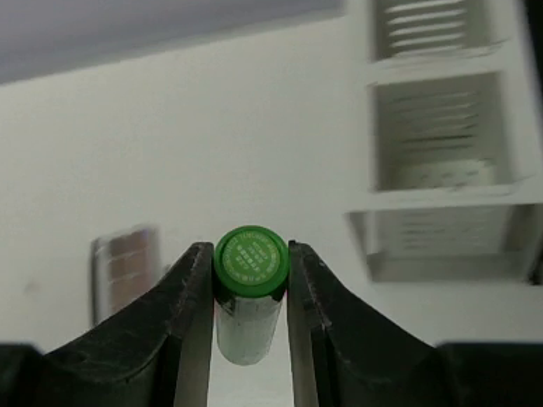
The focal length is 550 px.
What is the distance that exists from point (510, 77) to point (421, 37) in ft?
0.413

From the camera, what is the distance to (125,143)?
0.547 meters

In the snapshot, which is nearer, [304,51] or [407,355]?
[407,355]

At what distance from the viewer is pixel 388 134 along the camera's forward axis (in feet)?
1.245

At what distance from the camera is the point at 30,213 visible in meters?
0.541

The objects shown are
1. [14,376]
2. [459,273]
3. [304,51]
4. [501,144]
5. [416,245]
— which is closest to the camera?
[14,376]

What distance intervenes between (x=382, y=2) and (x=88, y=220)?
0.324 m

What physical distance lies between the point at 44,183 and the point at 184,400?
51.3cm

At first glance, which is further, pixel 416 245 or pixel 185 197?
pixel 185 197

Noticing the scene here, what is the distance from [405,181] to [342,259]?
77mm

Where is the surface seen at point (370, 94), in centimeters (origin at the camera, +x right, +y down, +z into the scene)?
(6.0, -6.6, 33.4)

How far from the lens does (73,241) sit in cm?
51.1

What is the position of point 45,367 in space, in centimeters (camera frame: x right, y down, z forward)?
(-1.7, 1.2, 4.0)

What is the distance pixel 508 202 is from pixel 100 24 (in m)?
0.489

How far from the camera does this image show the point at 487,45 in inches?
13.16

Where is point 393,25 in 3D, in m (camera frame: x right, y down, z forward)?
(0.093, -0.135, 0.414)

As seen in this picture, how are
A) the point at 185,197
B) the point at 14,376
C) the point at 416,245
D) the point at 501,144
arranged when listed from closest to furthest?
1. the point at 14,376
2. the point at 501,144
3. the point at 416,245
4. the point at 185,197

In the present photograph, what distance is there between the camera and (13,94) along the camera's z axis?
2.061ft

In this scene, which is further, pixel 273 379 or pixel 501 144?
pixel 273 379

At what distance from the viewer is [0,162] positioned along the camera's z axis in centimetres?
58.4

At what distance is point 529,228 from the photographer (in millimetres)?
328

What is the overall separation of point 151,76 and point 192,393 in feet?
1.695

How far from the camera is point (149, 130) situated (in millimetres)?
544
